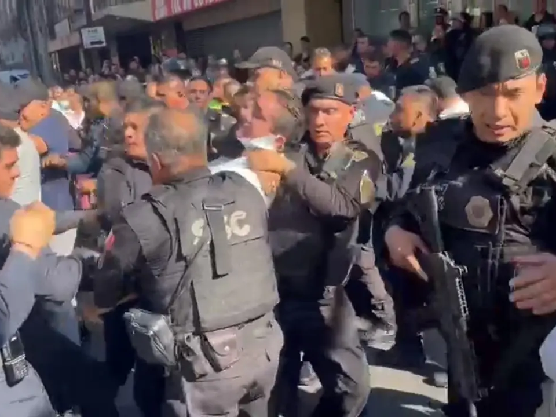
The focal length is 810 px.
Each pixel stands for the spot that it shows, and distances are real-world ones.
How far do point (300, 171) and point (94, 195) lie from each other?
1.55 meters

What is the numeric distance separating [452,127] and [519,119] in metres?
1.73

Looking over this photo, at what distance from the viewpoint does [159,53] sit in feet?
20.2

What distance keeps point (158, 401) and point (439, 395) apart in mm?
1405

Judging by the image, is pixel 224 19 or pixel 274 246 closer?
pixel 274 246

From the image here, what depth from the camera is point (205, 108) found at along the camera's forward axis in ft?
16.9

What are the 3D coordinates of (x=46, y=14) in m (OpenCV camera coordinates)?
(-1.44, -1.20, 5.01)

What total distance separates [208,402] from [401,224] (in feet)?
2.59

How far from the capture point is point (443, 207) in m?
2.28

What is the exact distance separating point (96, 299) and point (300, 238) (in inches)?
32.5

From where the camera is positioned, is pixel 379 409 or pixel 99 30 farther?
pixel 99 30

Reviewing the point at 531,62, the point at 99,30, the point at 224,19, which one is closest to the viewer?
the point at 531,62

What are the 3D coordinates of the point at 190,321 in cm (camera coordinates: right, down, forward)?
(-26, 33, 238)

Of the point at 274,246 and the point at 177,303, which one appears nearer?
the point at 177,303

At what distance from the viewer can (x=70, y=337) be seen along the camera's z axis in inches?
132

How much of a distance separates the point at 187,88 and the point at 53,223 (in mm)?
3470

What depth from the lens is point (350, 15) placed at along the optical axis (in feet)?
31.1

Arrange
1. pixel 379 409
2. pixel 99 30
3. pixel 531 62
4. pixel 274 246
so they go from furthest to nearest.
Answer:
pixel 99 30 → pixel 379 409 → pixel 274 246 → pixel 531 62

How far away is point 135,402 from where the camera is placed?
3.33 m

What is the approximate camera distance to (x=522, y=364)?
2.19m

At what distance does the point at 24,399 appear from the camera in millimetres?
2324

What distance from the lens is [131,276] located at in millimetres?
2380

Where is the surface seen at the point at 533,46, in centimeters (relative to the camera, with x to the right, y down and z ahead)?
(67, -43, 211)
